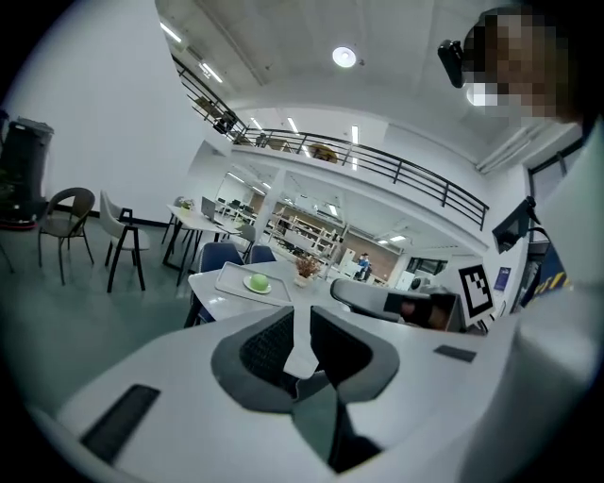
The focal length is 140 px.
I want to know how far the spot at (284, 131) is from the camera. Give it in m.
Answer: In camera coordinates, the spot at (284, 131) has a depth of 3.764 m.
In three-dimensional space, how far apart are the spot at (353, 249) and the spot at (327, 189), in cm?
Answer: Taking depth into account, the spot at (353, 249) and the spot at (327, 189) are 308.4 cm apart.
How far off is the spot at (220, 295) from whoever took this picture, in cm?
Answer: In this image, the depth of the spot at (220, 295) is roughly 52.1 cm.
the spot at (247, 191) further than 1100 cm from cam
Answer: No
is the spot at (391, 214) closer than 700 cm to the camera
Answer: Yes
